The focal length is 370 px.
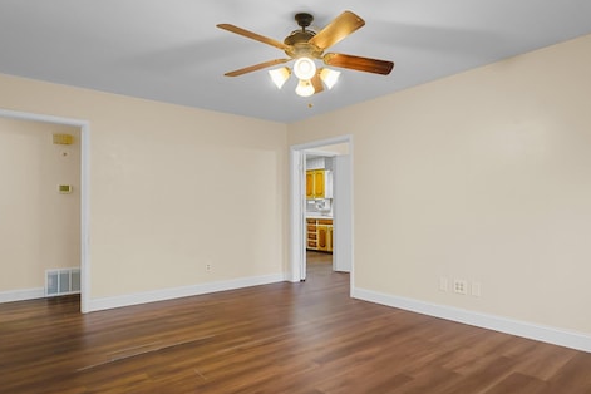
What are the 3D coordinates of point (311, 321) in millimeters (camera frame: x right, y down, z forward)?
(179, 1271, 3699)

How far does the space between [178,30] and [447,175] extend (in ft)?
9.06

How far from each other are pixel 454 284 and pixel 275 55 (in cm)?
278

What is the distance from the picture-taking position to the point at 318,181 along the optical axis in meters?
9.40

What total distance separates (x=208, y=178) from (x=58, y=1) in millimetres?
2860

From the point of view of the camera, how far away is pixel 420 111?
3.98 m

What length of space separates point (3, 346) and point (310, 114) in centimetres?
413

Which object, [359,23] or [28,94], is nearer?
[359,23]

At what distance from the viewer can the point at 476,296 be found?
3.41 m

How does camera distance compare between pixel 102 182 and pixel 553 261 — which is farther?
pixel 102 182

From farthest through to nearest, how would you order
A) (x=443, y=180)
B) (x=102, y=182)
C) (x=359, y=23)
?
(x=102, y=182), (x=443, y=180), (x=359, y=23)

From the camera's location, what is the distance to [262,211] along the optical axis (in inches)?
226

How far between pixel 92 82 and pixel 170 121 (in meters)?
0.98

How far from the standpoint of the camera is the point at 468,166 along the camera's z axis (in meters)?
3.53

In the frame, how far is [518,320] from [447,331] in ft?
2.09

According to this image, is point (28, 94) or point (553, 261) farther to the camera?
point (28, 94)

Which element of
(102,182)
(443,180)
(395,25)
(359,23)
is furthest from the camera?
(102,182)

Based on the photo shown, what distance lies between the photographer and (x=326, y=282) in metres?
5.61

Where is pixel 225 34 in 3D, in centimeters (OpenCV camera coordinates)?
(-52, -123, 293)

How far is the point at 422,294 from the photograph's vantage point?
390cm

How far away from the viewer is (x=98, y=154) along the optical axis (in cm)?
450

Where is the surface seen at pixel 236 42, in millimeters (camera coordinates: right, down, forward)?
(-448, -1222, 3044)

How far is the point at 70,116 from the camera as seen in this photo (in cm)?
434
